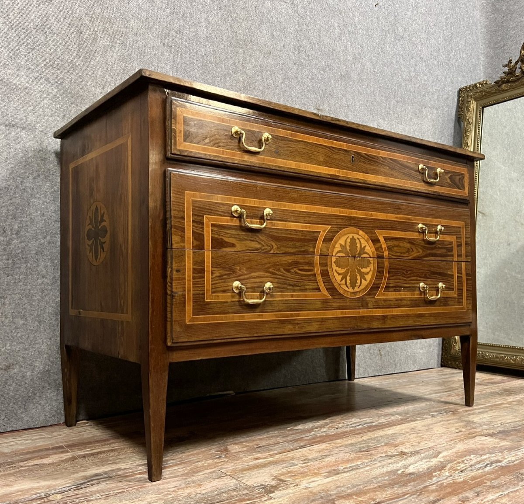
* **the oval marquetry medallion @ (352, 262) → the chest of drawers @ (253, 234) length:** 0.38 m
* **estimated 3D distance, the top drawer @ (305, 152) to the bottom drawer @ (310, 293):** 0.42 m
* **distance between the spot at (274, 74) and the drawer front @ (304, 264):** 1.11 m
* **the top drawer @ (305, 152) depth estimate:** 2.38 m
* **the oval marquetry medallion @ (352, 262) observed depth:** 2.47 m
